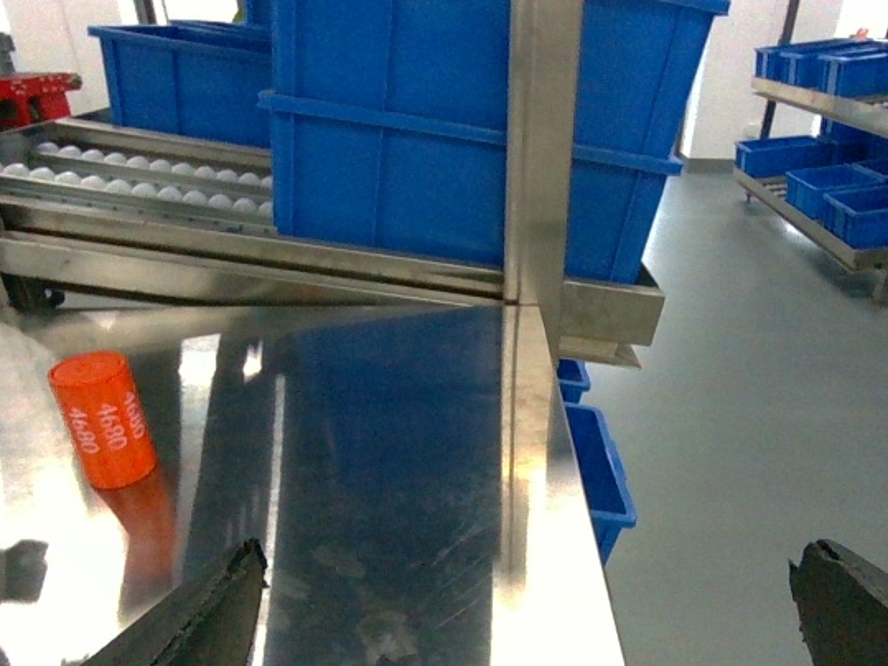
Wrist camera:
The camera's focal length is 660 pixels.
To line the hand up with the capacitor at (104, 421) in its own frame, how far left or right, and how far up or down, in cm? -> Left 24.4 cm / down 14.8 cm.
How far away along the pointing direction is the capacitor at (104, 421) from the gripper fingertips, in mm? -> 281 mm.
